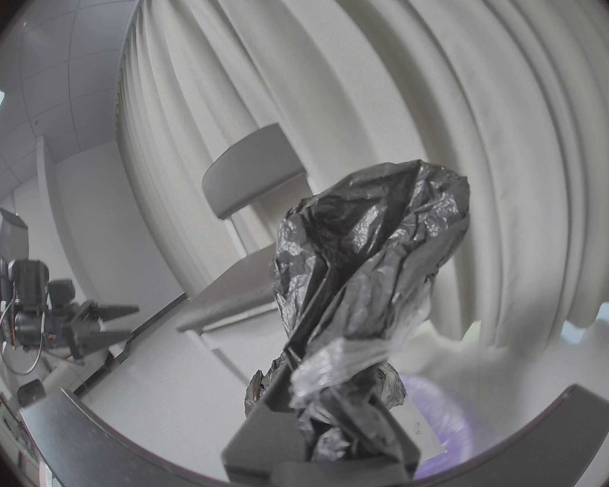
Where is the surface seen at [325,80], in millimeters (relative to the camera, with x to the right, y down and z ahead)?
(40, -361, 329)

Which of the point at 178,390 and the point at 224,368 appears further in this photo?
the point at 178,390

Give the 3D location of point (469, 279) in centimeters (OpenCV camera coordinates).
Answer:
(35.7, 7.7, 30.8)

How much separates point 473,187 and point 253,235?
2.488 ft

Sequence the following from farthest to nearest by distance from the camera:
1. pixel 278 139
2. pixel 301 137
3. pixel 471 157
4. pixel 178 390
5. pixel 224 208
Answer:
pixel 178 390
pixel 224 208
pixel 278 139
pixel 301 137
pixel 471 157

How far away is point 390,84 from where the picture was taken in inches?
9.01

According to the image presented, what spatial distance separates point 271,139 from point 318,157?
23.5 centimetres

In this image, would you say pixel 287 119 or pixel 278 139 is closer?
pixel 287 119

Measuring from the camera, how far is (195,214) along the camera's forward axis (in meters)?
0.91

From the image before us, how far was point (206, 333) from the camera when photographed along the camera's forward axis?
1.057 ft

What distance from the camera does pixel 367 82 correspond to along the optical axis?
0.884 feet

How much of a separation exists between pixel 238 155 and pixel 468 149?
601 millimetres

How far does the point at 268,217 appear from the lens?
703mm

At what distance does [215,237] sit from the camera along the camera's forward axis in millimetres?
941

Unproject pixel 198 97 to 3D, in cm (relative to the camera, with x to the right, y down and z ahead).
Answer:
(-44.8, -60.1, 59.1)

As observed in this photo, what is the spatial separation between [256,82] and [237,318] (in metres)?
0.71

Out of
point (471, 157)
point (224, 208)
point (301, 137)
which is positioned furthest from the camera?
point (224, 208)

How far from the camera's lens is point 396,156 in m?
0.32

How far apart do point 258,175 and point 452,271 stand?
579mm

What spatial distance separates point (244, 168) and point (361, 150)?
0.37 metres

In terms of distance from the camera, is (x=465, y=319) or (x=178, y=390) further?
(x=178, y=390)

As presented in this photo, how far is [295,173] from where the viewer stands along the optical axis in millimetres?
551

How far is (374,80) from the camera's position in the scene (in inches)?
9.86
